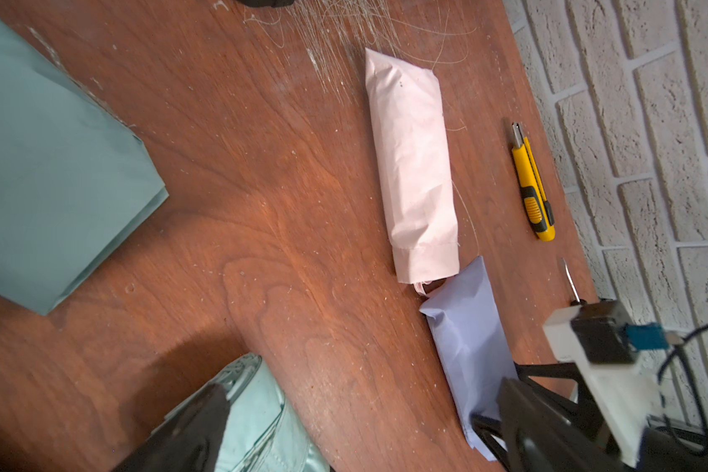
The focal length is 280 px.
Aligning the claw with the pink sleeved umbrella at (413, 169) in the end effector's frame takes 1.5 inches right and 1.1 inches up.
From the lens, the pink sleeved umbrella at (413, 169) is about 8.7 inches away.
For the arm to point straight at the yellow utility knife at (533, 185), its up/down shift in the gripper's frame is 1.1 inches down.
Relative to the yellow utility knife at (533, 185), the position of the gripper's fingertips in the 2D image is lower.
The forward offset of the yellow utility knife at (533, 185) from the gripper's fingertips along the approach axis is 11.3 inches.
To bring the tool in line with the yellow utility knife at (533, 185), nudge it right.
